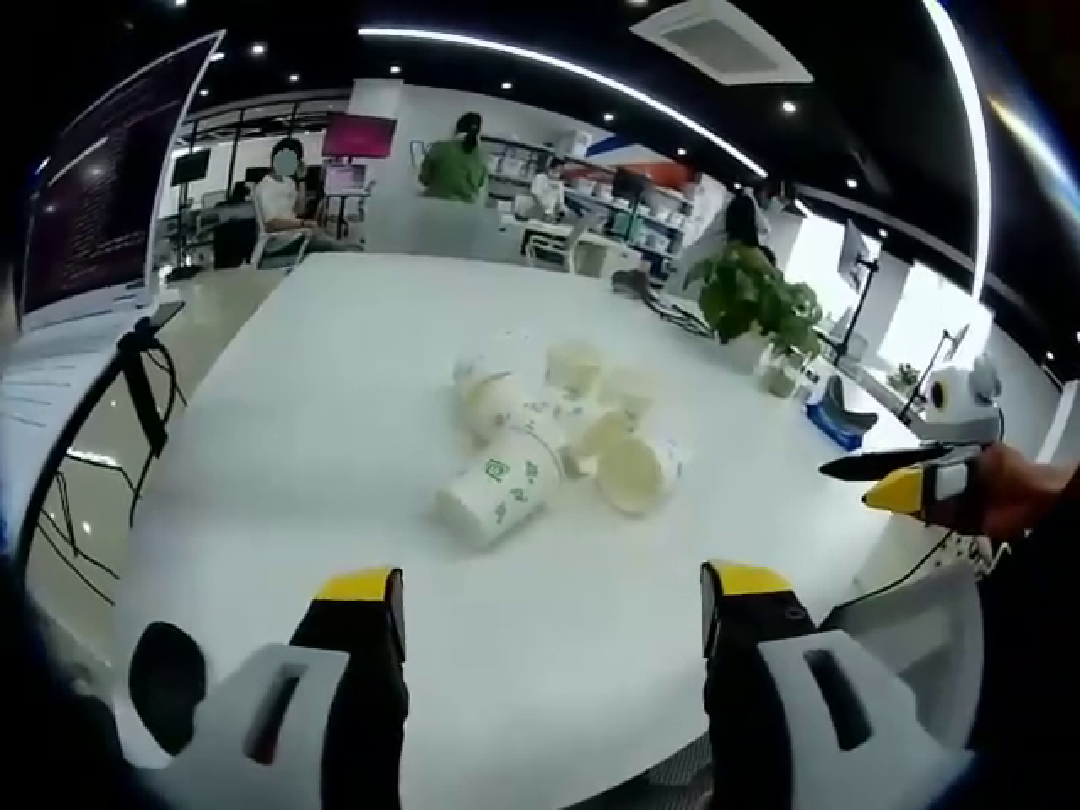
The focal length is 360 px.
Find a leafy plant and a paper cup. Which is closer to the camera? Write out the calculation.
Leafy plant: pixel (745, 299), depth ≈ 69.5 cm
Paper cup: pixel (515, 476), depth ≈ 25.6 cm
Comparison: 25.6 < 69.5
Closer to the camera: paper cup
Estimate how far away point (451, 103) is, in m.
3.325
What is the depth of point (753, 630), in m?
0.062
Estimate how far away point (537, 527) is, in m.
0.292
